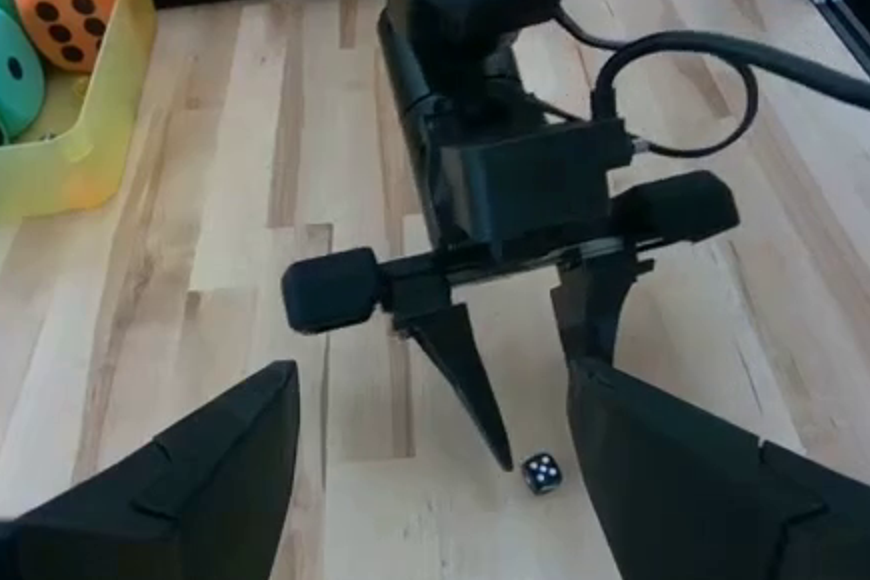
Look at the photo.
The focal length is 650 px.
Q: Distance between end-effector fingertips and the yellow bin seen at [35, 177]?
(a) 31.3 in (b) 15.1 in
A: (b) 15.1 in
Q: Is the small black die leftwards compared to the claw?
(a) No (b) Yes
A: (a) No
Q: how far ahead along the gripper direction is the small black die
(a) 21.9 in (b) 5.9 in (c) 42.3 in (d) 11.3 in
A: (b) 5.9 in
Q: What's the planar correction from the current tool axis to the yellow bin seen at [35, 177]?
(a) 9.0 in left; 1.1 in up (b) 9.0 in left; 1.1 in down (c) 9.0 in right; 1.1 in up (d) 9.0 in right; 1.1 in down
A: (b) 9.0 in left; 1.1 in down
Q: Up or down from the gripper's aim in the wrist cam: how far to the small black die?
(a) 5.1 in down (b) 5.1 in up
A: (a) 5.1 in down
